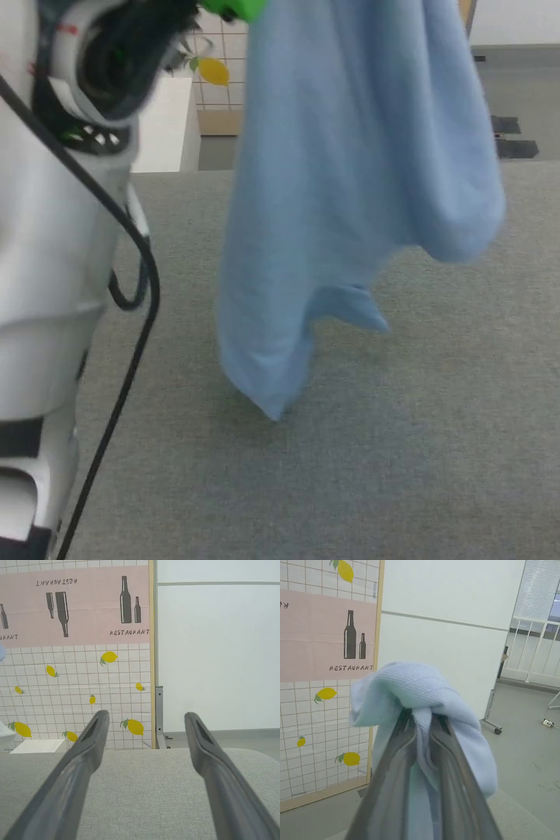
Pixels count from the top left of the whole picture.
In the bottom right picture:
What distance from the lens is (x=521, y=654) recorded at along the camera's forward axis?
3.605m

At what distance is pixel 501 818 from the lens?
0.617 meters

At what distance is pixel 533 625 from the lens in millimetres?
3427

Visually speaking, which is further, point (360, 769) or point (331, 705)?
point (360, 769)

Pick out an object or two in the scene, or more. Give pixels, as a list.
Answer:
- garment (416, 686)

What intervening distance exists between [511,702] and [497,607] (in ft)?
5.365

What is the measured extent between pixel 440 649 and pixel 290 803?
113.5 cm

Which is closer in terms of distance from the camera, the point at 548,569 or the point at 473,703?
the point at 473,703

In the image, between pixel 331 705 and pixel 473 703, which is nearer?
pixel 331 705

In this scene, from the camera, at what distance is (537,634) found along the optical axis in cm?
344.4

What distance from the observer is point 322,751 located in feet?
2.846

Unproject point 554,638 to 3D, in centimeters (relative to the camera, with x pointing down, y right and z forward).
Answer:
(-107.3, 233.1, 339.2)

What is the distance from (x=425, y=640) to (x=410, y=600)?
244 mm

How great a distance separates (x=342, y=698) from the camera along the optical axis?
2.727 feet

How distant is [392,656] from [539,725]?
1.895 meters

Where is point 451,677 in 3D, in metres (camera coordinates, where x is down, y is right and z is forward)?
(-0.158, 0.216, 1.383)

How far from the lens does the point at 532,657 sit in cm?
357.7

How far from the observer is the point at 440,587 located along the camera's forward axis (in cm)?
109.4
